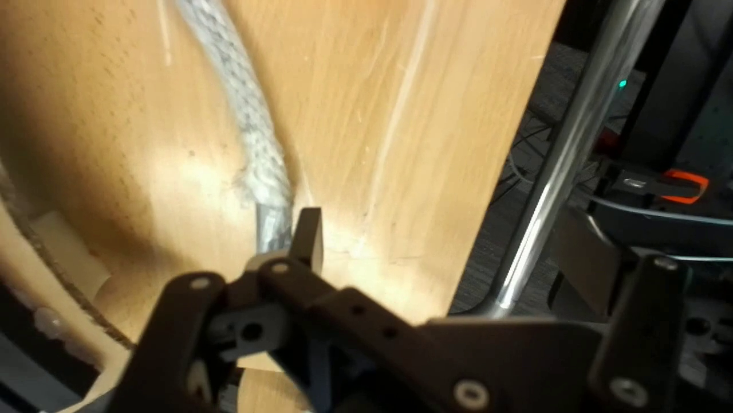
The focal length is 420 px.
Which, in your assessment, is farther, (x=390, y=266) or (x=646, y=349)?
(x=390, y=266)

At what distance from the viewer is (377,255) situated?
0.890 ft

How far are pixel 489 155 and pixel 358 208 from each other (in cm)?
8.3

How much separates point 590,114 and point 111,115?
0.896ft

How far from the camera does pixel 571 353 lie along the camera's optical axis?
87 millimetres

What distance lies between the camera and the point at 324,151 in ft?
0.779

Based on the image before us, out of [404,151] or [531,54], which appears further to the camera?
[404,151]

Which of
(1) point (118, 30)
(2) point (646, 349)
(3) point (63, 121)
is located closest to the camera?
(2) point (646, 349)

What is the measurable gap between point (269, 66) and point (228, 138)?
0.047 m

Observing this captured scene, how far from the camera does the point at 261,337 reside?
0.108m

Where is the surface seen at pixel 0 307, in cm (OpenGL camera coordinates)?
(-17.9, -5.1, -20.3)

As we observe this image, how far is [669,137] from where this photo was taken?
0.389 metres

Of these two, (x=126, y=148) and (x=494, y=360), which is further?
(x=126, y=148)

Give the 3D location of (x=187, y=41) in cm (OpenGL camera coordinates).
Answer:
(-9.1, 8.0, -20.8)

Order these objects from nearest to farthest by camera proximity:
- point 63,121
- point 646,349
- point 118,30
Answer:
point 646,349 → point 118,30 → point 63,121

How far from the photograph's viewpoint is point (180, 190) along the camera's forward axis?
0.249 metres

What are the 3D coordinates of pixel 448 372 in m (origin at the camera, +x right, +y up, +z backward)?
(0.014, -0.030, -0.073)

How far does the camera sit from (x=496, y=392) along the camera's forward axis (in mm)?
69

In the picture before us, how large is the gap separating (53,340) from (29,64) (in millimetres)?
143

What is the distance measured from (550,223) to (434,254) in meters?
0.084

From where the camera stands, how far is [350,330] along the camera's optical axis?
84 mm

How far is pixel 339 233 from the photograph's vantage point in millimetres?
264

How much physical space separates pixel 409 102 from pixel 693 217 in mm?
364
